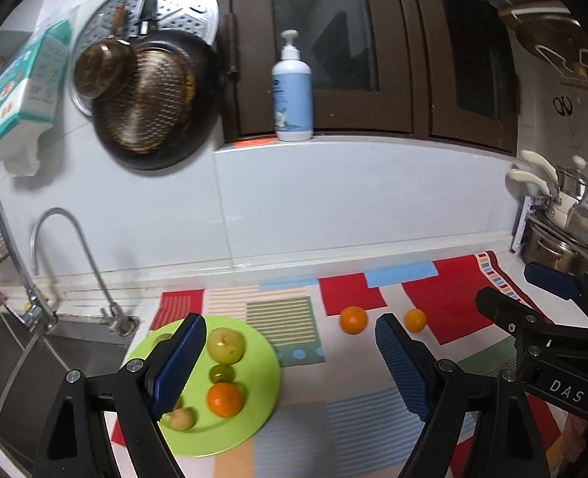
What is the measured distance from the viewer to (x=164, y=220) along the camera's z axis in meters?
0.375

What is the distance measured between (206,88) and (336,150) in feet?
0.702

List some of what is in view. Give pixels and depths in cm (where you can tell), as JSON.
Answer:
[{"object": "steel sink", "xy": [35, 358]}, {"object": "green apple", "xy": [226, 345], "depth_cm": 26.5}, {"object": "small tan fruit", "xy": [181, 418], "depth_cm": 18.8}, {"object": "lime-green plate", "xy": [254, 409], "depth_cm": 21.3}, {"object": "pump bottle", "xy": [292, 91], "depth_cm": 31.7}, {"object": "curved tap", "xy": [89, 254], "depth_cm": 28.0}]

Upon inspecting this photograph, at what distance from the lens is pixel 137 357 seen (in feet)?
0.870

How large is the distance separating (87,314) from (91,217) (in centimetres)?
21.4

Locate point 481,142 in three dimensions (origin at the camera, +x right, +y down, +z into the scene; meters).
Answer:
(0.460, -0.244, 0.432)

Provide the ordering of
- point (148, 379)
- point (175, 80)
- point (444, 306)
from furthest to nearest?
point (444, 306), point (175, 80), point (148, 379)

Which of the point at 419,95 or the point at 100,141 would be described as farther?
the point at 419,95

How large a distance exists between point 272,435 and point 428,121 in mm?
584

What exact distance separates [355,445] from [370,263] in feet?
1.041

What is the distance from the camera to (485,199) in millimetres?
426

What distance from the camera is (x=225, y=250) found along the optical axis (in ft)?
1.359

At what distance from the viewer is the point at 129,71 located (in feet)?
0.704

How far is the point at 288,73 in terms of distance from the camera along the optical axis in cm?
30.2

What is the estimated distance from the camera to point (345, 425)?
202mm

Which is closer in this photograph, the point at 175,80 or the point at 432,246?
the point at 175,80

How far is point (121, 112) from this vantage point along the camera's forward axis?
0.247 meters

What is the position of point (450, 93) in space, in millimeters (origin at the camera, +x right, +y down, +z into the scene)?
(337, -320, 379)
